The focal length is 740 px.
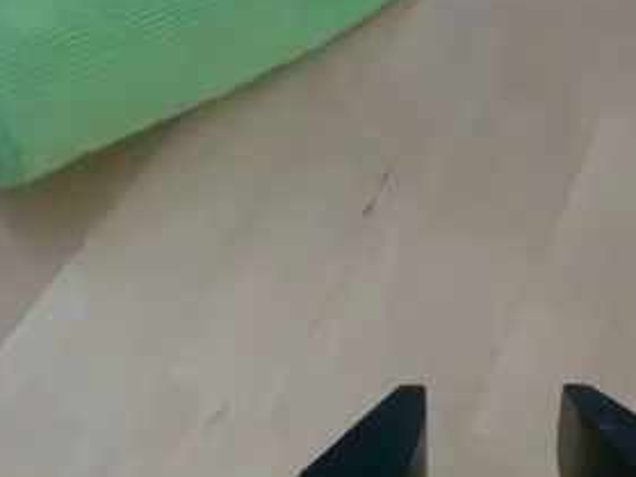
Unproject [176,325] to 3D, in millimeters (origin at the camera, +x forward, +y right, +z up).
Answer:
(240, -44, -28)

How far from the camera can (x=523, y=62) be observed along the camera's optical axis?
314mm

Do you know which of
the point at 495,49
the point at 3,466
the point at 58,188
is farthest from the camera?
the point at 495,49

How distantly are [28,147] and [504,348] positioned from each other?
6.34 inches

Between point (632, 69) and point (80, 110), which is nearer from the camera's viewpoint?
point (80, 110)

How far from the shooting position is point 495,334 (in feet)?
0.819

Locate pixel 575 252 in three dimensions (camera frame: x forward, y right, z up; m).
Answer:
(0.270, 0.098, -0.005)

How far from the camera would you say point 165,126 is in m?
0.277

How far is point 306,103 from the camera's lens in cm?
29.0

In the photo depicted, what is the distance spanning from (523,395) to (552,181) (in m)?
0.092

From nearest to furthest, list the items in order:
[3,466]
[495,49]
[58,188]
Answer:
1. [3,466]
2. [58,188]
3. [495,49]

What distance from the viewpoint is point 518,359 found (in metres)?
0.245

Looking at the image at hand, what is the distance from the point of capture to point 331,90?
0.294 m

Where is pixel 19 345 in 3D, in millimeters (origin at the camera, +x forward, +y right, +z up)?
(232, -88, -33)

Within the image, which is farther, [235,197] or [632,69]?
[632,69]

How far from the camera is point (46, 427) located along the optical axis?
221mm

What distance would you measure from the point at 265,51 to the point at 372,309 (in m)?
0.103

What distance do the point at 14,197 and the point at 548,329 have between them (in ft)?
0.604

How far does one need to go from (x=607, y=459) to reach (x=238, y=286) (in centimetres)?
18.2

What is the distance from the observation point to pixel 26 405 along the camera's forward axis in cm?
22.4

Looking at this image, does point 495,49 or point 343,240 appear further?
point 495,49

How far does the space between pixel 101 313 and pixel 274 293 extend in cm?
5.4

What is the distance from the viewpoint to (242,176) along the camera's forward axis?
0.270m
